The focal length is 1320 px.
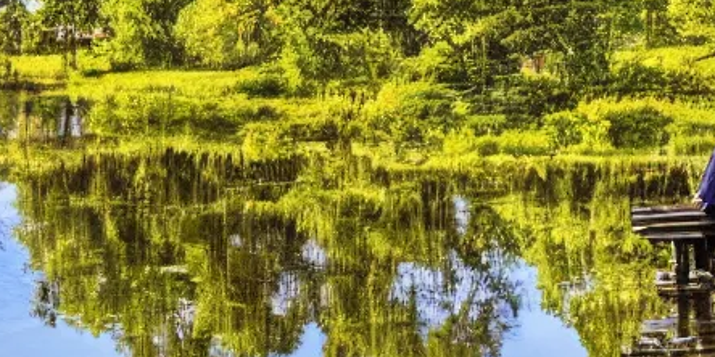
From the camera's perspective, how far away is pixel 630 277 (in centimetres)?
980

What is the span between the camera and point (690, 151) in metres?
16.9

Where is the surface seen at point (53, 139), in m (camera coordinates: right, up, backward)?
(-4.08, 0.55, -18.27)

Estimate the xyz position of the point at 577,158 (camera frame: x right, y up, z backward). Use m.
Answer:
(2.83, 0.26, -16.87)

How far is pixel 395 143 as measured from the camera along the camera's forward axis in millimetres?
17802

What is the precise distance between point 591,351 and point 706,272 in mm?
1189

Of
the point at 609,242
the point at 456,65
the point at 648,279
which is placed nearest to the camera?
the point at 648,279

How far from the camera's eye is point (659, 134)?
58.1ft

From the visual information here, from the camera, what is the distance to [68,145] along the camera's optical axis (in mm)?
17832

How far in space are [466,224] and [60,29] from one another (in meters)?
9.87

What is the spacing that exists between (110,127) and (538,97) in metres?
6.02

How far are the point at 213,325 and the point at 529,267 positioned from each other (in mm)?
2960

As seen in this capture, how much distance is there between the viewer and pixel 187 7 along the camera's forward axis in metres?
20.0

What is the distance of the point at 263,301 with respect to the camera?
9.46 m

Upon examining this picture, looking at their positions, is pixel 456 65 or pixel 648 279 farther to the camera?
pixel 456 65

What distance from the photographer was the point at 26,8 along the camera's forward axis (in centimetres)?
1983

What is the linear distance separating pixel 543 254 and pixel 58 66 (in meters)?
12.0

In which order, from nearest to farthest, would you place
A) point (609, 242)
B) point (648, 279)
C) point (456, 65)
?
1. point (648, 279)
2. point (609, 242)
3. point (456, 65)

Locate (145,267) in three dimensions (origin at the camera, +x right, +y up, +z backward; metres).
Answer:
(-1.65, -0.70, -10.61)

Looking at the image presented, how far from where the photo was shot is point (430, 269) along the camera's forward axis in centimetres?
1062

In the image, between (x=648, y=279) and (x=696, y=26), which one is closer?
(x=648, y=279)

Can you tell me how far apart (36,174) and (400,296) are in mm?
7580
